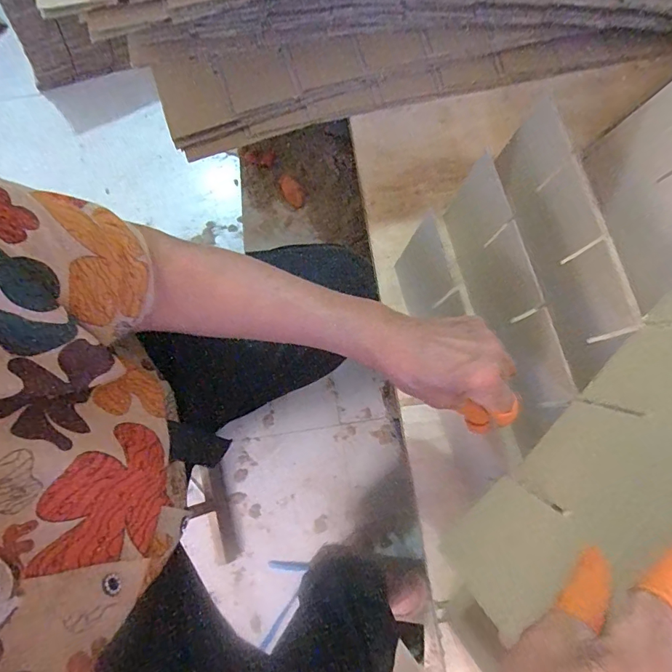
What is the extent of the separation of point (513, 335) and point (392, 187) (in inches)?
9.04

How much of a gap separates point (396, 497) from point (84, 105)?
1066mm

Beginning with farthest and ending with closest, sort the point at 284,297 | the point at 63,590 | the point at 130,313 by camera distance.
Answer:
the point at 284,297
the point at 130,313
the point at 63,590

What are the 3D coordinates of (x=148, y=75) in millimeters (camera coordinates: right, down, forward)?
(-384, -532, 885)

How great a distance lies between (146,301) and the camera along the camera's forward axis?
12.08 inches

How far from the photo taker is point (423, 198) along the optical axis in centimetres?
52.6

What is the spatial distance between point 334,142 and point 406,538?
636mm

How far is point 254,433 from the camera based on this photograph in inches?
31.34

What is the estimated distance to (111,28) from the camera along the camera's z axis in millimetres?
448

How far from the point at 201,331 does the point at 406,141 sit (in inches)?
14.23

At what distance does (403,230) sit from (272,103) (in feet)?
0.72

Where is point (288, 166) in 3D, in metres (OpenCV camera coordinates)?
(-0.068, -0.241, 0.616)

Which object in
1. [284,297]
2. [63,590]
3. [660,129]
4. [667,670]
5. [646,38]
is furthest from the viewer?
[646,38]

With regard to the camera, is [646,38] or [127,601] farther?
[646,38]

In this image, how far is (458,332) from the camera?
320mm

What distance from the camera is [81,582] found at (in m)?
0.24

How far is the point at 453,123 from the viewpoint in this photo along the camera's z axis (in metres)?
0.55

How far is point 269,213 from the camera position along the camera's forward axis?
2.075 ft

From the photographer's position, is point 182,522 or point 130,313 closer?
point 130,313

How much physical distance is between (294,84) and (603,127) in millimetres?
393

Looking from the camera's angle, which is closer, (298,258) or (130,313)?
(130,313)

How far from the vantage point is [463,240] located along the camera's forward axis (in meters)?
0.52

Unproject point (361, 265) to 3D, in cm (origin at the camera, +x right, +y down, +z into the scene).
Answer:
(2.9, -8.2, 50.5)
